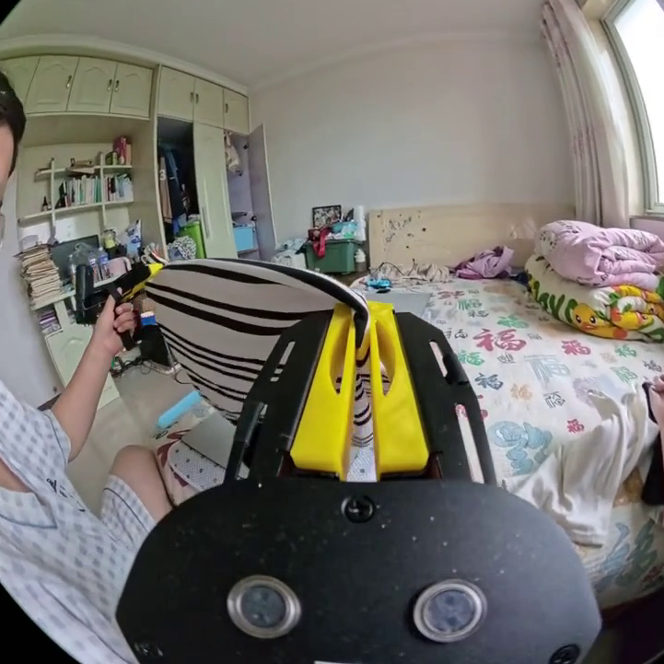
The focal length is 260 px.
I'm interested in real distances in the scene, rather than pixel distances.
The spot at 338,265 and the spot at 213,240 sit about 1.72 meters from each other.
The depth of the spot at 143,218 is 2.53 meters.
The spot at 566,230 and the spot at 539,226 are 1.15 meters apart.
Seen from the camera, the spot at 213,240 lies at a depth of 3.13 meters.
